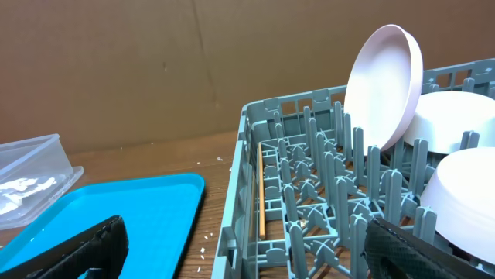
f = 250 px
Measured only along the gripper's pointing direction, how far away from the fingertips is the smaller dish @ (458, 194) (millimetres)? 103
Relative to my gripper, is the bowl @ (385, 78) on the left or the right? right
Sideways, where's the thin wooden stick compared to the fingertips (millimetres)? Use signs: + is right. 26
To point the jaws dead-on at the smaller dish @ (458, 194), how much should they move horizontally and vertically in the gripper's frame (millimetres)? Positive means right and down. [182, 61]
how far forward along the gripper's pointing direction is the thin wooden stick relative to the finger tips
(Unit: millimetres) 358
